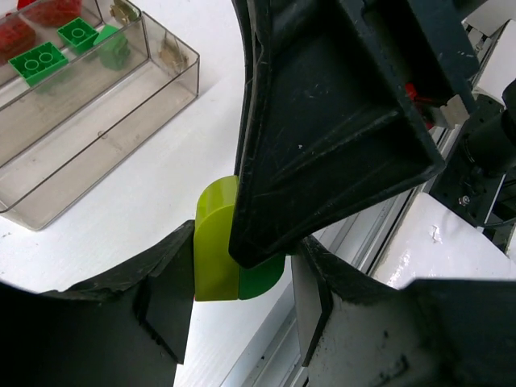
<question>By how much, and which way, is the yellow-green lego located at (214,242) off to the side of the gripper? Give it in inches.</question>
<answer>0.5 inches to the left</answer>
